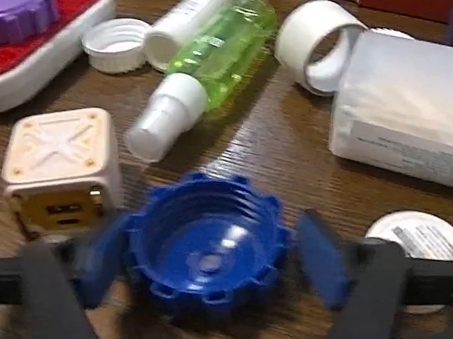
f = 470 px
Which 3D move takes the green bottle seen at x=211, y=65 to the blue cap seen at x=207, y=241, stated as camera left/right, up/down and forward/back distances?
0.1 centimetres left, 6.2 centimetres down and 8.1 centimetres back.
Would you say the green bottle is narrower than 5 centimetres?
Yes.
